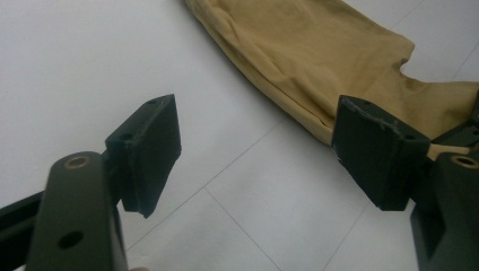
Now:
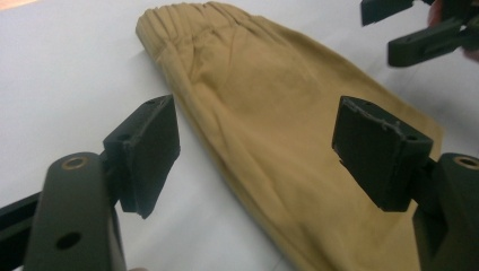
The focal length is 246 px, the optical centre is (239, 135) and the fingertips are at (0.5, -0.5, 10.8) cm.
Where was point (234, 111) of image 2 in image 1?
[243, 26]
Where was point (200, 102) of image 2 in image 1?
[217, 14]
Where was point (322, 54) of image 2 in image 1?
out of view
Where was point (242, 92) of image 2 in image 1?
[248, 13]
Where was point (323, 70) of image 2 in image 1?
[314, 6]
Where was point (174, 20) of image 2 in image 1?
out of view
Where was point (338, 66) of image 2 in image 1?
[327, 2]
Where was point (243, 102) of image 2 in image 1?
[249, 20]
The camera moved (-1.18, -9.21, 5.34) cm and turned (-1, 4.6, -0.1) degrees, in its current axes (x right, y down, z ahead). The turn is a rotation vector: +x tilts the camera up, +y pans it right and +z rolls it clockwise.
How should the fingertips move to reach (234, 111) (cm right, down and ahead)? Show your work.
Same point in image 1: (243, 26)
Lens distortion: small
Without the rotation = (243, 26) rotated by (1, -4.6, 0.1) degrees = (223, 21)
Parallax in y = 21 − 111 = -90 px
Pixels from centre = 21 − 135 = -114 px
Depth = (focal length × move down − pixels from centre × move ahead) / parallax = (246 × (-9.21) − (-114) × 5.34) / (-90) = (-2265.66 − (-608.76)) / (-90) = -1656.9 / (-90) = 18.4 cm
Right of the camera = (x − centre x) × depth / focal length = (234 − 239) × 18.4 / 246 = -0.4 cm
Down from the camera = (y − centre y) × depth / focal length = (111 − 135) × 18.4 / 246 = -1.8 cm
Offset = (right, down, depth) − fingertips = (-0.4, -1.8, 18.4) − (0.5, -0.5, 10.8) = (-0.9, -1.3, 7.6) cm
Between the fingers? no
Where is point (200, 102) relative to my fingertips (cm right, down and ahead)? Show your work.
Same point in image 1: (217, 14)
Lens distortion: small
Without the rotation = (217, 14) rotated by (1, -4.6, 0.1) degrees = (197, 7)
Parallax in y = 7 − 102 = -95 px
Pixels from centre = 7 − 135 = -128 px
Depth = (focal length × move down − pixels from centre × move ahead) / parallax = (246 × (-9.21) − (-128) × 5.34) / (-95) = (-2265.66 − (-683.52)) / (-95) = -1582.14 / (-95) = 16.7 cm
Right of the camera = (x − centre x) × depth / focal length = (200 − 239) × 16.7 / 246 = -2.6 cm
Down from the camera = (y − centre y) × depth / focal length = (102 − 135) × 16.7 / 246 = -2.2 cm
Offset = (right, down, depth) − fingertips = (-2.6, -2.2, 16.7) − (0.5, -0.5, 10.8) = (-3.1, -1.7, 5.9) cm
Between the fingers? no
